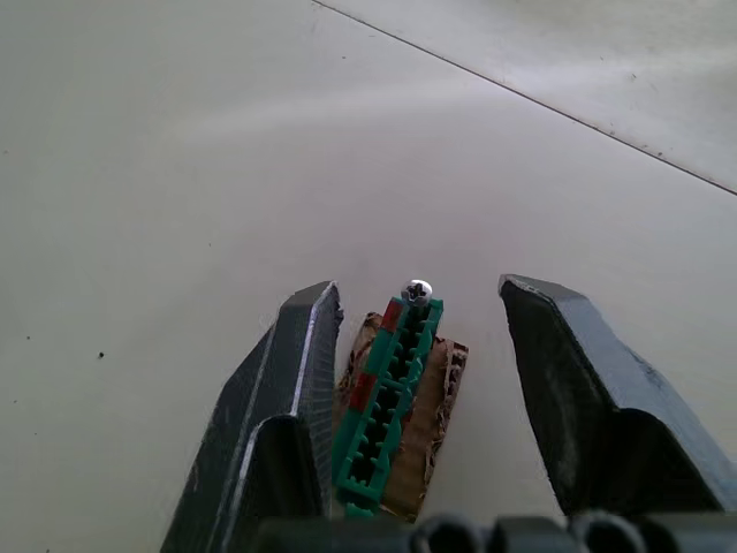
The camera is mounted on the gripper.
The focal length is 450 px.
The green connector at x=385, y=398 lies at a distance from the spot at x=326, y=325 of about 1.1 inches.
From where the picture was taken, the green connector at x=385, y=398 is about 4.1 inches away.
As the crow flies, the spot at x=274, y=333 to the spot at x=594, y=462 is 2.1 inches.
